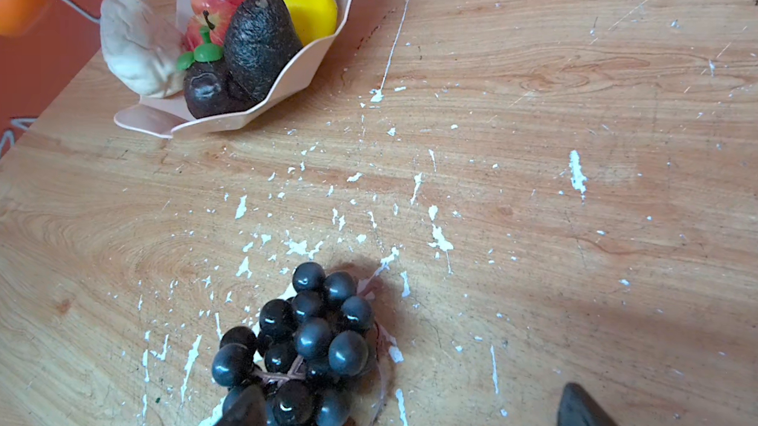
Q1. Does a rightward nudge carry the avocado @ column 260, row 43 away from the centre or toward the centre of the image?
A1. toward the centre

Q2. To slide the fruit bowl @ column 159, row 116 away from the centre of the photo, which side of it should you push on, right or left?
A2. right

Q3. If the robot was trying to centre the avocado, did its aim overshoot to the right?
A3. yes

